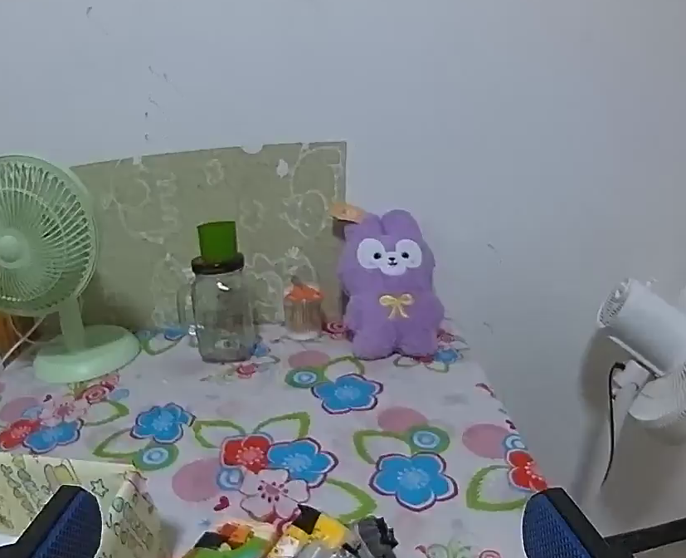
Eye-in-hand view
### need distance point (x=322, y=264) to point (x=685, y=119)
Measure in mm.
Just about 727 mm.

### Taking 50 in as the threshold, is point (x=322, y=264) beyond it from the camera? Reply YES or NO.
NO.

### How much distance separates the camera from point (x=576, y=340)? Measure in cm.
It's 86.7 cm away.

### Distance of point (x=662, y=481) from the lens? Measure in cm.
That's 100.4 cm.

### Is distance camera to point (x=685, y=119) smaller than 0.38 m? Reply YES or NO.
NO.

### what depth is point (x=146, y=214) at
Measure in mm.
Close to 760 mm.

